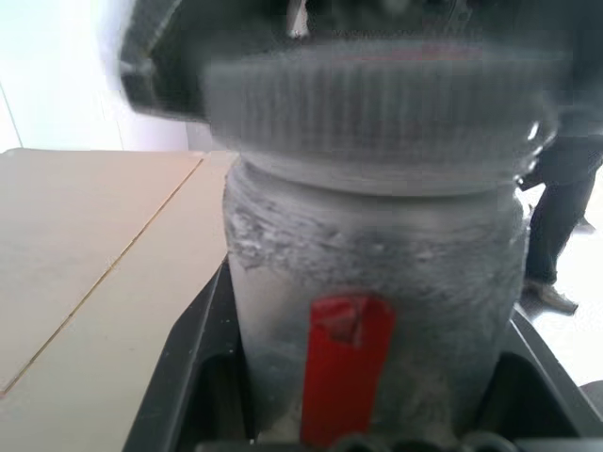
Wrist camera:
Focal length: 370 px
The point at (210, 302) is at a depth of 6.7 centimetres.
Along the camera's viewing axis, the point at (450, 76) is 5.0 centimetres out.
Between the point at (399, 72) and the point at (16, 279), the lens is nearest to the point at (399, 72).
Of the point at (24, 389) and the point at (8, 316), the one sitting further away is the point at (8, 316).
